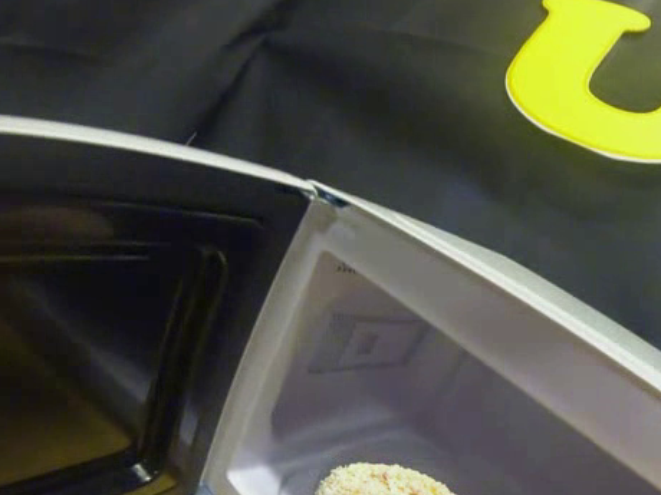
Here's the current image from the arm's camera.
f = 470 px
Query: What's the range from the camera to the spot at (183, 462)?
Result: 0.234 metres
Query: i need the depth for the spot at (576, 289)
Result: 0.476 metres
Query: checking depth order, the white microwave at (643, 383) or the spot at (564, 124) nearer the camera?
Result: the white microwave at (643, 383)
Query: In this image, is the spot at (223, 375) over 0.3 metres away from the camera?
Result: no
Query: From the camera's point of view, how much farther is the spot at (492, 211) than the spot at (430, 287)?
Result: 0.388 metres
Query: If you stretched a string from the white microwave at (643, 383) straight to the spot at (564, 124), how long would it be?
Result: 0.503 metres
